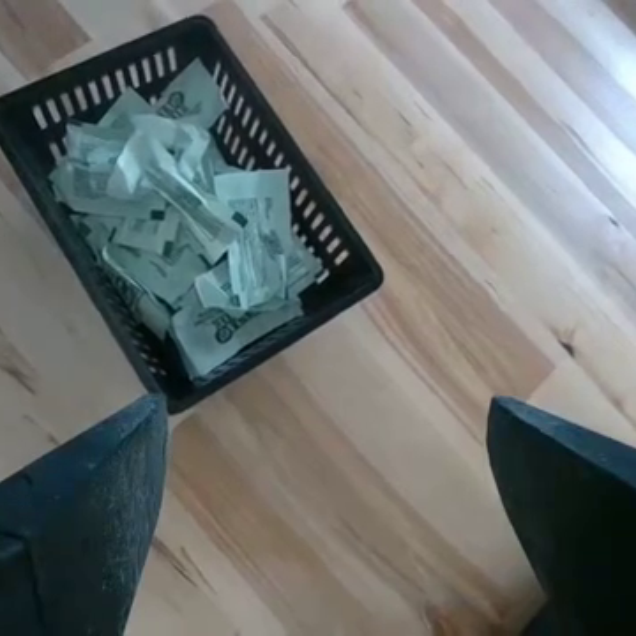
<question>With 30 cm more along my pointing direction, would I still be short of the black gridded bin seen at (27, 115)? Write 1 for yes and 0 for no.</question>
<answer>0</answer>
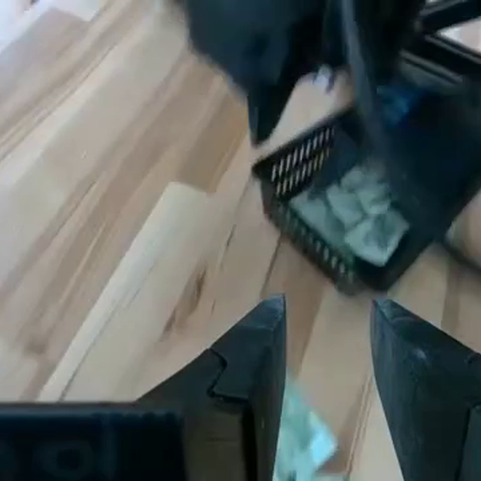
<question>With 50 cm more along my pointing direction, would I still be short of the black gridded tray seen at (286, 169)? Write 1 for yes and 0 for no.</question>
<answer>0</answer>
